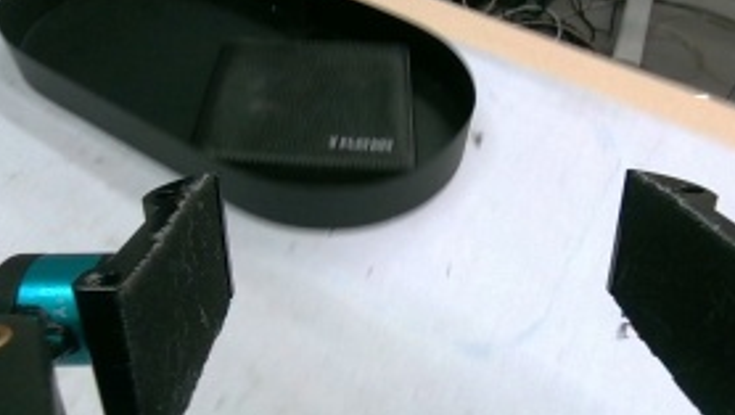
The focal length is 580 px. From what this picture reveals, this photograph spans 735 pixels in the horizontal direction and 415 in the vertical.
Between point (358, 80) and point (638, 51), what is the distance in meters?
1.408

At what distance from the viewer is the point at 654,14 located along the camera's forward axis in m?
1.761

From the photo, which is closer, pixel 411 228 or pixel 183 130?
pixel 411 228

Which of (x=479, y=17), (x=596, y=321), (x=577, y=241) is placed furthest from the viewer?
(x=479, y=17)

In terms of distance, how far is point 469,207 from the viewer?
0.944ft

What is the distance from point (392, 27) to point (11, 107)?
22.2 centimetres

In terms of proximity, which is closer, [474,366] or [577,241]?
[474,366]

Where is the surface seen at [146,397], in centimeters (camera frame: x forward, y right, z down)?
(7.7, -3.0, 2.6)

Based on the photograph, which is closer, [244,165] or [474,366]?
[474,366]

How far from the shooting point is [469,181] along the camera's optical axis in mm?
300

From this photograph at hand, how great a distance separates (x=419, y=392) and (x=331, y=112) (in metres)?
0.157

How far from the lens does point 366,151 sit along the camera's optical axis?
291 mm

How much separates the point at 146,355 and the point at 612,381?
203mm

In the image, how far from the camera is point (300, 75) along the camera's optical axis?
32.6cm

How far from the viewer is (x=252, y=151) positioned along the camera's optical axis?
0.288 metres

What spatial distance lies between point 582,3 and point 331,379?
1.828 meters

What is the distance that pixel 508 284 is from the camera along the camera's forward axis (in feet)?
0.841

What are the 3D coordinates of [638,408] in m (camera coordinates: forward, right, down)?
(0.219, 0.106, 0.079)

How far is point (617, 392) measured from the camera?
0.732 feet

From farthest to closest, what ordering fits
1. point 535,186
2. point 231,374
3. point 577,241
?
point 535,186, point 577,241, point 231,374

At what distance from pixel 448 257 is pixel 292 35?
0.195 meters

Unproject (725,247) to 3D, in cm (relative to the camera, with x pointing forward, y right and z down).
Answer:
(8.2, 5.2, 0.6)

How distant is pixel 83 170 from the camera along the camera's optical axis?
293mm
